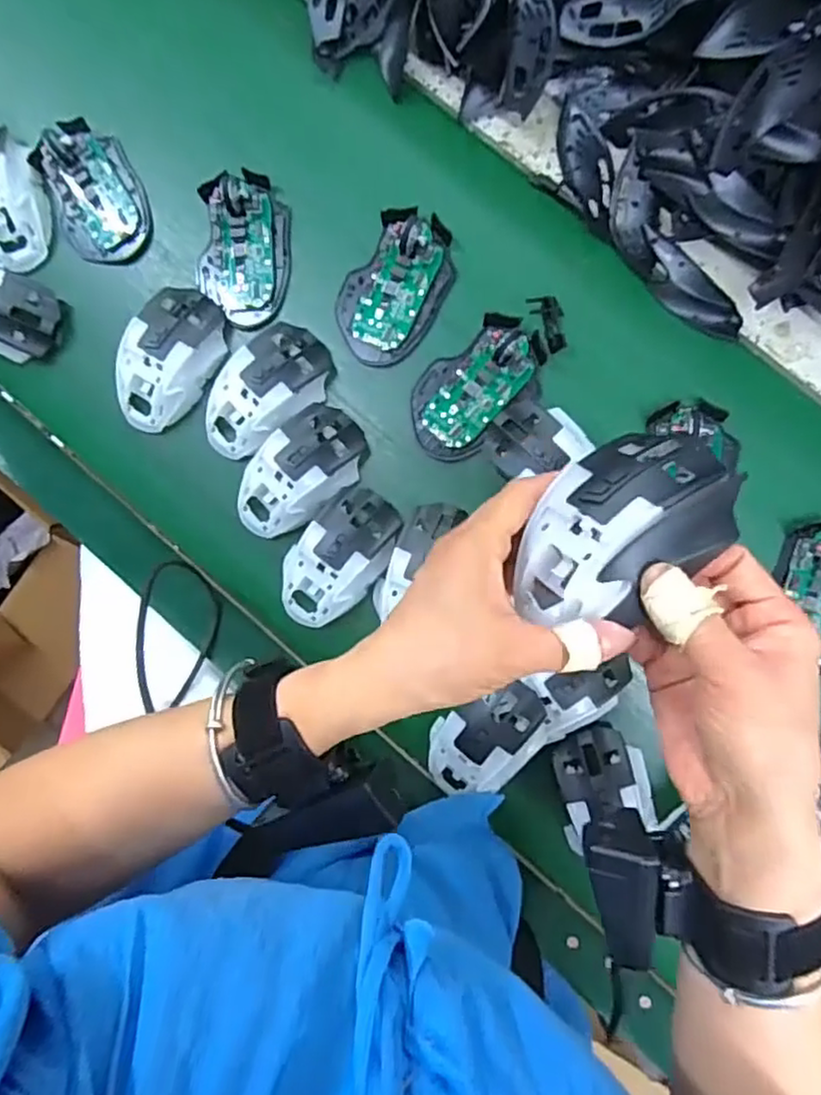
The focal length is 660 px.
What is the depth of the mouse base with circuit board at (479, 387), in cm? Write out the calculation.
Opposite edges: (522, 322), (421, 447)
Actual size ≈ 12.1 cm
Apparent size = √((522 − 421)² + (447 − 322)²) = 161 px
Depth = focal length × actual size ÷ apparent size = 660 × 12.1 ÷ 161 = 49.6 cm
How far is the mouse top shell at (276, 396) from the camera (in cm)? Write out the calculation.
Opposite edges: (207, 438), (325, 346)
Actual size ≈ 11.7 cm
Apparent size = √((325 − 207)² + (438 − 346)²) = 150 px
Depth = focal length × actual size ÷ apparent size = 660 × 11.7 ÷ 150 = 51.5 cm
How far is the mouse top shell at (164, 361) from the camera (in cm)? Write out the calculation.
Opposite edges: (205, 295), (128, 423)
Actual size ≈ 11.8 cm
Apparent size = √((205 − 128)² + (423 − 295)²) = 149 px
Depth = focal length × actual size ÷ apparent size = 660 × 11.8 ÷ 149 = 52.3 cm
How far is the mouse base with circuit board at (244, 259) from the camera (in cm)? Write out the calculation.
Opposite edges: (242, 167), (241, 330)
Actual size ≈ 12.8 cm
Apparent size = √((242 − 241)² + (330 − 167)²) = 163 px
Depth = focal length × actual size ÷ apparent size = 660 × 12.8 ÷ 163 = 51.8 cm
